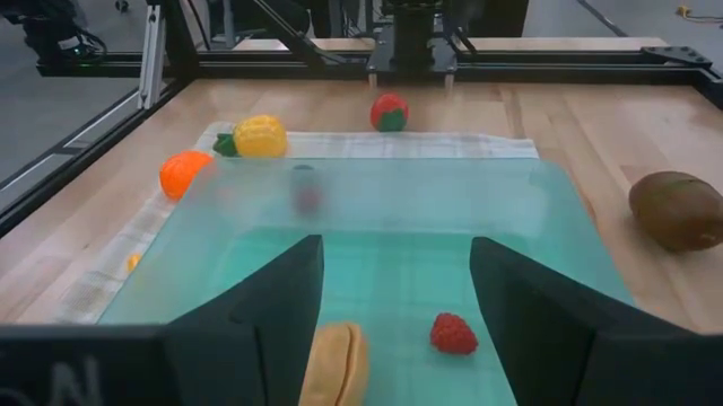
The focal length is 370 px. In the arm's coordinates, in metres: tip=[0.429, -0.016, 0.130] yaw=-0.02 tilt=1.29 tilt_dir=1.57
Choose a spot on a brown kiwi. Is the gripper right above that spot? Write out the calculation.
Brown kiwi: at (676, 203)
Spot straight below the gripper: below the image
Offset right in the image ≈ 0.211 m
Offset up in the image ≈ 0.133 m
Image right, in the arm's axes = (cos(yaw), sin(yaw)) = (cos(-0.02), sin(-0.02)) = (1.000, -0.020)
Image up, in the arm's axes = (-sin(yaw), cos(yaw)) = (0.020, 1.000)
Move = offset right × image right + offset up × image up = 0.211 × (1.000, -0.020) + 0.133 × (0.020, 1.000) = (0.214, 0.129) m
New position = tip + move = (0.429, -0.016) + (0.214, 0.129) = (0.643, 0.113) m
Distance to move = √(0.214² + 0.129²) = 0.250 m
Lined up (within 0.02 m)? 0.250 ≥ 0.02, so no
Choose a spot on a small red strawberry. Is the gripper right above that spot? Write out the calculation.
Small red strawberry: at (453, 338)
Spot straight below the gripper: below the image
Offset right in the image ≈ 0.038 m
Offset up in the image ≈ 0.046 m
Image right, in the arm's axes = (cos(yaw), sin(yaw)) = (cos(-0.02), sin(-0.02)) = (1.000, -0.020)
Image up, in the arm's axes = (-sin(yaw), cos(yaw)) = (0.020, 1.000)
Move = offset right × image right + offset up × image up = 0.038 × (1.000, -0.020) + 0.046 × (0.020, 1.000) = (0.039, 0.045) m
New position = tip + move = (0.429, -0.016) + (0.039, 0.045) = (0.468, 0.029) m
Distance to move = √(0.039² + 0.045²) = 0.060 m
Lined up (within 0.02 m)? 0.060 ≥ 0.02, so no
